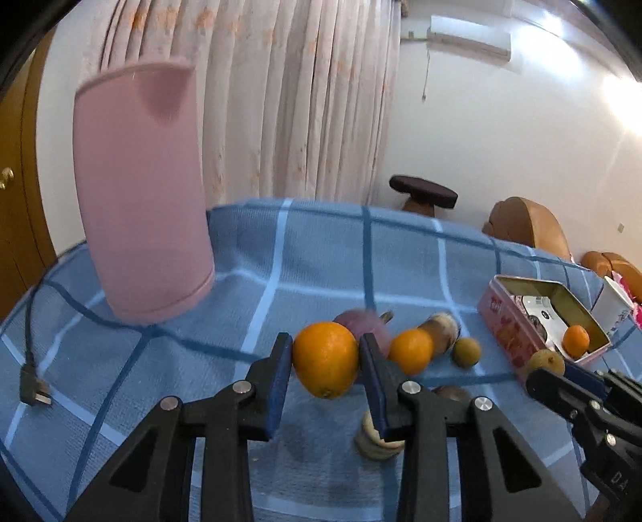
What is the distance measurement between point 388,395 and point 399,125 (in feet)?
8.780

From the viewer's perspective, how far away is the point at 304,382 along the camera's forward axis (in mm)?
108

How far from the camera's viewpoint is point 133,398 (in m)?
0.125

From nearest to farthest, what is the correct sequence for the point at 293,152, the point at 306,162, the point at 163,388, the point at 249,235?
the point at 163,388
the point at 249,235
the point at 293,152
the point at 306,162

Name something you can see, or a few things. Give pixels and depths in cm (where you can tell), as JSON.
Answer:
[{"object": "black power plug", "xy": [34, 388]}, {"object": "dark stool", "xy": [423, 193], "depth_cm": 180.6}, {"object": "tall pink cylinder", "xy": [141, 209], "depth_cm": 14.7}, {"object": "blue checked cloth", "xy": [313, 261], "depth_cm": 28.4}]

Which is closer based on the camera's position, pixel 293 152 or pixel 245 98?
pixel 245 98

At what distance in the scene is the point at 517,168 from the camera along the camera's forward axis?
1.677m

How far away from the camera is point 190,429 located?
62mm

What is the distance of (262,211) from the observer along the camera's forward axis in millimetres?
295

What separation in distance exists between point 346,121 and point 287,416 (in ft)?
6.065

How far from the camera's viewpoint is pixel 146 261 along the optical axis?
0.168 meters

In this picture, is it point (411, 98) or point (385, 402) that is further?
point (411, 98)

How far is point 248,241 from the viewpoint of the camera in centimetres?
29.1

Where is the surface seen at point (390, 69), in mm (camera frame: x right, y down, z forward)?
(612, -1888, 1598)

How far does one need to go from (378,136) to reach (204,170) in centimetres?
171.7

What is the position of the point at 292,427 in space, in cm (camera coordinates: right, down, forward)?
(-2.0, 9.8, 13.9)

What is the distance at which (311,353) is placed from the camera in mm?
109

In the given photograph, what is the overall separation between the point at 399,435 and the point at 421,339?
0.127 m
